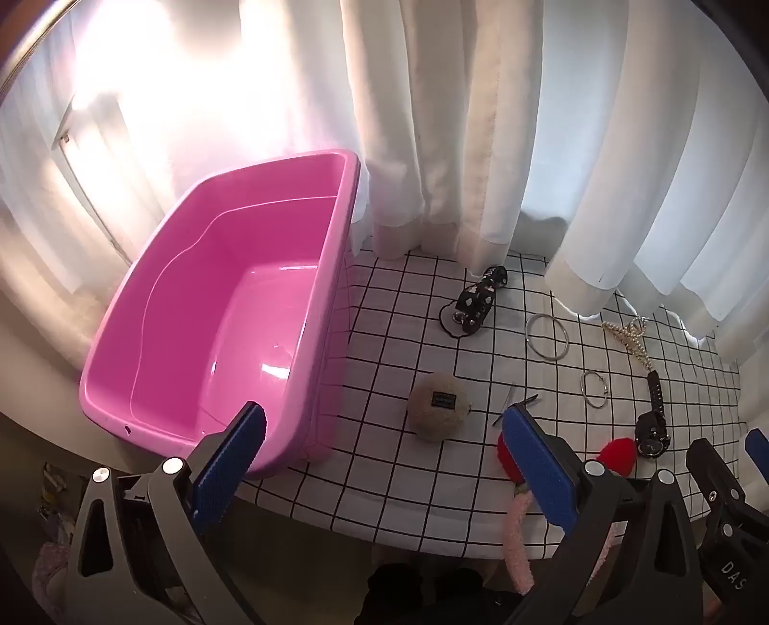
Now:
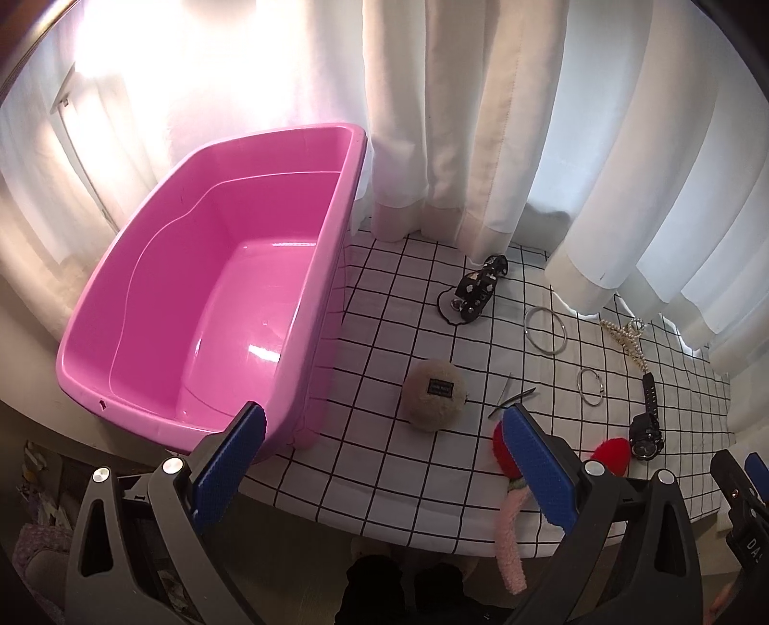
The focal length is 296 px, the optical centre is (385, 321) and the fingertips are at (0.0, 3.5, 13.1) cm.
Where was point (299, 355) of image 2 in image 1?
[306, 370]
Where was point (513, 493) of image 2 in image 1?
[518, 496]
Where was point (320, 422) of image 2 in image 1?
[332, 437]
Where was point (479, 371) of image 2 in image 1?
[482, 381]
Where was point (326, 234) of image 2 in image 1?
[326, 256]
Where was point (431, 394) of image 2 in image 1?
[435, 406]
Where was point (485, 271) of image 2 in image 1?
[484, 284]
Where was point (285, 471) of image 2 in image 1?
[301, 485]
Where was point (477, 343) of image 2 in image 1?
[480, 354]
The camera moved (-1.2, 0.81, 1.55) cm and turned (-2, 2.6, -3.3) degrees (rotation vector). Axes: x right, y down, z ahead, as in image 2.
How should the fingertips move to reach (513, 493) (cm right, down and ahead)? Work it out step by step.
Same point in image 1: (518, 496)
Lens distortion: too large to triangulate
Estimated depth: about 24.7 cm
Right of the camera: about 13.1 cm
Down from the camera: about 17.6 cm
From the fingertips = (right, down, depth) - fingertips = (13.1, 17.6, 24.7) - (0.0, 3.5, 13.1) = (13.1, 14.1, 11.6) cm
Would the fingertips close on that exact spot? no
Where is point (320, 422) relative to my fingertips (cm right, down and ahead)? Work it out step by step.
Same point in image 1: (332, 437)
Lens distortion: small
Without the rotation = (332, 437) rotated by (2, -2.6, 3.3) degrees = (312, 423)
Shift in x = 312 - 320 = -8 px, too small to triangulate
Estimated depth: about 29.6 cm
Right of the camera: about -6.9 cm
Down from the camera: about 10.6 cm
From the fingertips = (right, down, depth) - fingertips = (-6.9, 10.6, 29.6) - (0.0, 3.5, 13.1) = (-6.9, 7.1, 16.5) cm
Would the fingertips close on that exact spot? no
